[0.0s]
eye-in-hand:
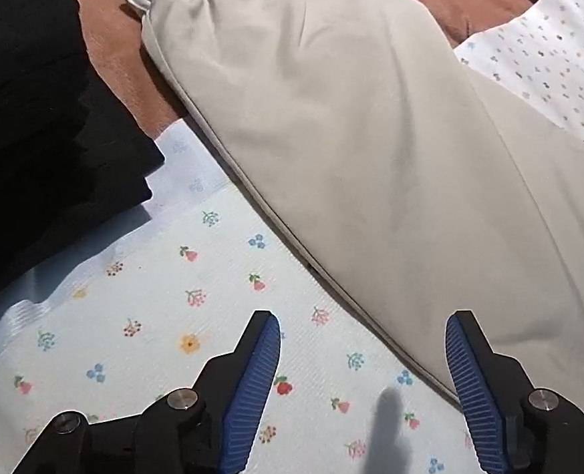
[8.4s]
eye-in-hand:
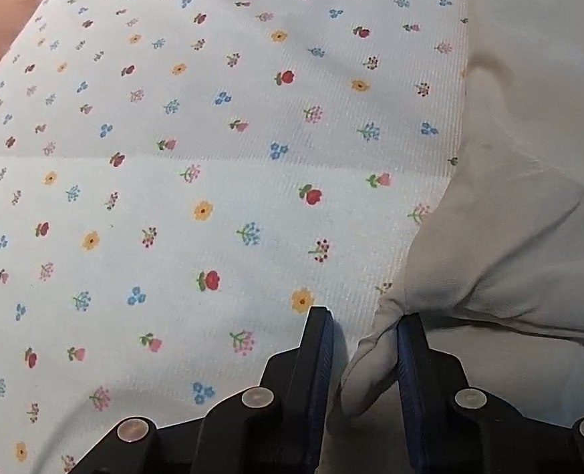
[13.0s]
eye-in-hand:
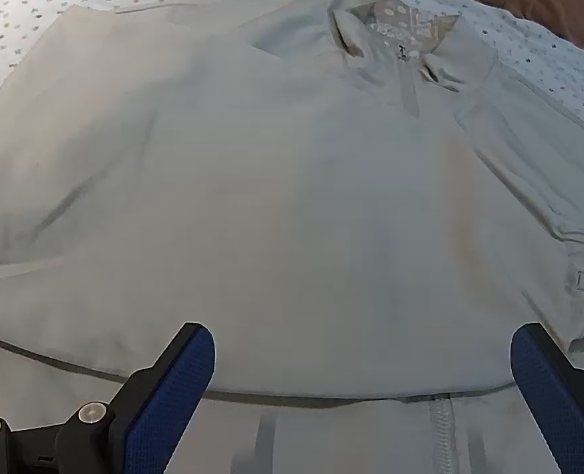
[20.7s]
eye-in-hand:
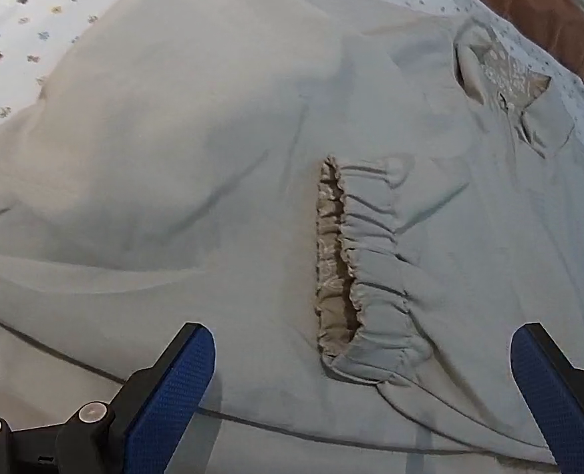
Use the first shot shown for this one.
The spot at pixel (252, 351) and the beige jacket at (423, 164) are 15.0 cm apart.
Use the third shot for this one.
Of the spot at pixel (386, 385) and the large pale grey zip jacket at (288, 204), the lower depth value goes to the spot at pixel (386, 385).
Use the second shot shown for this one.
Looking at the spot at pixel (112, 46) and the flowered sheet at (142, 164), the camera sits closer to the flowered sheet at (142, 164).
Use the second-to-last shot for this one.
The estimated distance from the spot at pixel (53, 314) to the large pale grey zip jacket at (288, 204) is 14.1 cm.
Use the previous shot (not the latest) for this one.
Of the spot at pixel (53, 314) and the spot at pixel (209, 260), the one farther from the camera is the spot at pixel (209, 260).
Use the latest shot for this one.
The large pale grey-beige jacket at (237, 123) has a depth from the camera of 19.6 cm.
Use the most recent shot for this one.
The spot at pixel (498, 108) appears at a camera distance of 34.1 cm.
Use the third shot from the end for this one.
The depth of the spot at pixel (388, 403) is 10.5 cm.
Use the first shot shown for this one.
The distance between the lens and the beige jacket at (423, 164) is 20.4 cm.
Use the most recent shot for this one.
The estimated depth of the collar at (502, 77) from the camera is 37.5 cm.
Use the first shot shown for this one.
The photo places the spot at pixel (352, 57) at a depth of 22.7 cm.
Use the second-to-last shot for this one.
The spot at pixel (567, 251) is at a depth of 23.4 cm.
